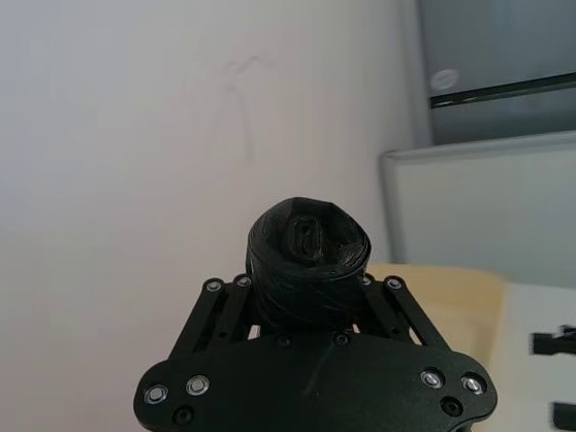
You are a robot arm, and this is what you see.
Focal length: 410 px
line length the point at [453, 208] to the point at [394, 404] (cm): 83
3D dist the point at [472, 153] to the point at [24, 211] (cm): 76
distance from camera to the point at [125, 170] (cm): 42
shallower of the point at [133, 387] and the point at [24, 211]: point at [24, 211]
the point at [453, 208] depth from viewpoint (cm): 86
